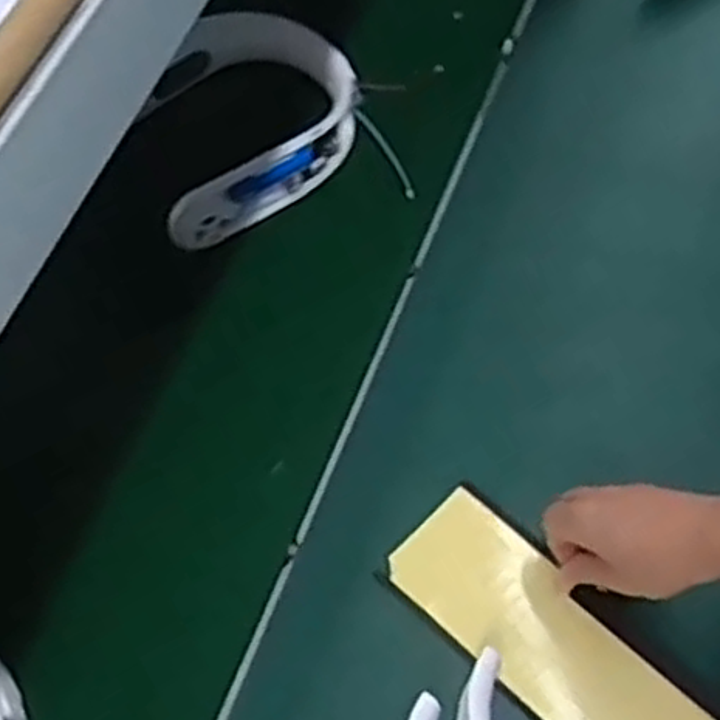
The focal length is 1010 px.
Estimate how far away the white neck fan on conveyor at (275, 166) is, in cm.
81.1
